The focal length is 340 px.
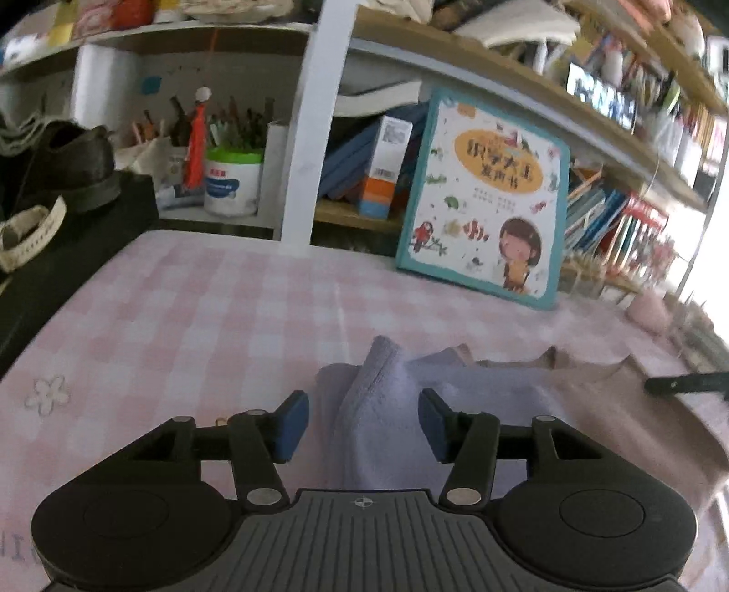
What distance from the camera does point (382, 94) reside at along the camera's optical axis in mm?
384

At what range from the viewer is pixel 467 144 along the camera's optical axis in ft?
1.380

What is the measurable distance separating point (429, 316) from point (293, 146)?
0.912 ft

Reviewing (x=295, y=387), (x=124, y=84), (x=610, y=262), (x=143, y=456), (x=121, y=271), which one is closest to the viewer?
(x=143, y=456)

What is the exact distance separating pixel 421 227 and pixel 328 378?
0.885ft

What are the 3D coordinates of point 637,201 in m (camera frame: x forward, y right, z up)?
(0.559, 0.622, 0.259)

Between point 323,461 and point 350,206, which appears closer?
point 323,461

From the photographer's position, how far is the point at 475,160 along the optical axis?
422 millimetres

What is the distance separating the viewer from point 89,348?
0.192 metres

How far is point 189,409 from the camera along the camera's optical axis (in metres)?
0.182

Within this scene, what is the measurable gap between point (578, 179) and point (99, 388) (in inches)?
28.68

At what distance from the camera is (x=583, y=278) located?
549 mm

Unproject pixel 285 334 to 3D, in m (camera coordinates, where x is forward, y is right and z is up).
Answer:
(0.270, -0.064, -0.016)

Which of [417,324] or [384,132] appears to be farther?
[384,132]

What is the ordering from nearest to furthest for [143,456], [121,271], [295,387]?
[143,456] < [295,387] < [121,271]

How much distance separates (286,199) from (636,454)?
46.3 cm

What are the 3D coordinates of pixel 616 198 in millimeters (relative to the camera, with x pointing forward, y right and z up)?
(556, 543, 252)

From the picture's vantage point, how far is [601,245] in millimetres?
604

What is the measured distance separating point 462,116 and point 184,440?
505 millimetres

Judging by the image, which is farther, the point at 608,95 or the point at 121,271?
the point at 608,95

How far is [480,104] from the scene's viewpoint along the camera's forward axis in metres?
0.421

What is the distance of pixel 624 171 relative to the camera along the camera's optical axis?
1.870ft

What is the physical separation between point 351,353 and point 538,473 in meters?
0.211
